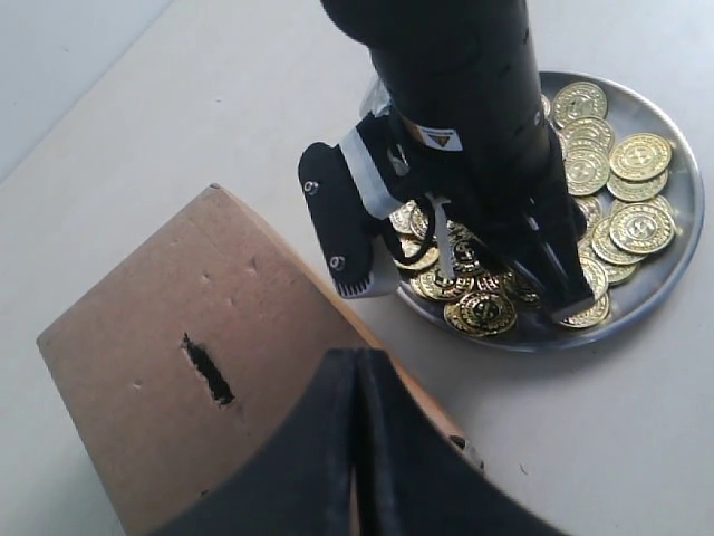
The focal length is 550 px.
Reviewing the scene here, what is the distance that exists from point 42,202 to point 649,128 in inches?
20.25

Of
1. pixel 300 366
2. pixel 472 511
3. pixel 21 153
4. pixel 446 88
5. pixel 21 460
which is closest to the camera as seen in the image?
pixel 472 511

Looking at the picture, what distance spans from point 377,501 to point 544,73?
0.39 metres

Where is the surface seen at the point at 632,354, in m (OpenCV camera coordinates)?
(0.155, 0.062, 0.310)

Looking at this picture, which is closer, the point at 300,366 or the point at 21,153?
the point at 300,366

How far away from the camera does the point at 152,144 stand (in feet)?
1.68

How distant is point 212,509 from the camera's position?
6.2 centimetres

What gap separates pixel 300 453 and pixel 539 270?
0.726ft

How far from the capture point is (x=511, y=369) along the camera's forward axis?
32.6 centimetres

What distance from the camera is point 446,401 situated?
0.33 metres

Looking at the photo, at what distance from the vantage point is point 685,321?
309 millimetres

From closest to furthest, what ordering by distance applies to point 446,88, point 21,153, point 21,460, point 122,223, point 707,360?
point 446,88 < point 707,360 < point 21,460 < point 122,223 < point 21,153

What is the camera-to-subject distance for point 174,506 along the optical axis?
9.44 inches

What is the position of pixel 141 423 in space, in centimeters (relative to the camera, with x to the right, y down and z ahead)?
(-10.1, 8.5, 26.2)

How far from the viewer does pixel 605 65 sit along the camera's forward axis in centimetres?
40.1

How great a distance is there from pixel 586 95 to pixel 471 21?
0.25m

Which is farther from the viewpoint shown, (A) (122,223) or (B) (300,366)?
(A) (122,223)

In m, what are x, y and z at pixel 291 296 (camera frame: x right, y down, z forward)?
(-0.031, 0.026, 0.268)

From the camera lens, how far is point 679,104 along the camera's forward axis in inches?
14.52

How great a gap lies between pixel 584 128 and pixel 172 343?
29.5 centimetres

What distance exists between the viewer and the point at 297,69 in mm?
500

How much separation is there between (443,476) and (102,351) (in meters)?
0.26

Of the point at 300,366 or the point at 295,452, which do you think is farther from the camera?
the point at 300,366
